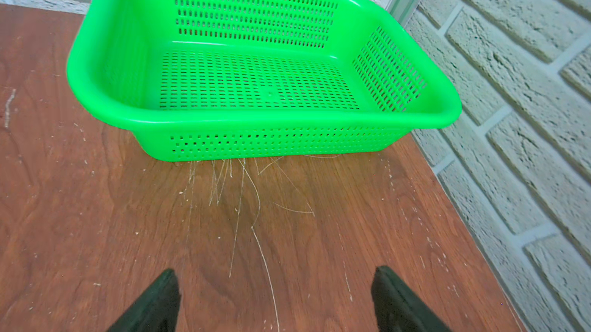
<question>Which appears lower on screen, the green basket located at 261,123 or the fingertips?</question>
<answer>the fingertips</answer>
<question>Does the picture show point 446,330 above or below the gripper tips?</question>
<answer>below</answer>
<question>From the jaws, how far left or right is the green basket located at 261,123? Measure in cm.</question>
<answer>left by 2</answer>
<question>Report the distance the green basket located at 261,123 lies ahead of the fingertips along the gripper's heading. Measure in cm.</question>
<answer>13</answer>
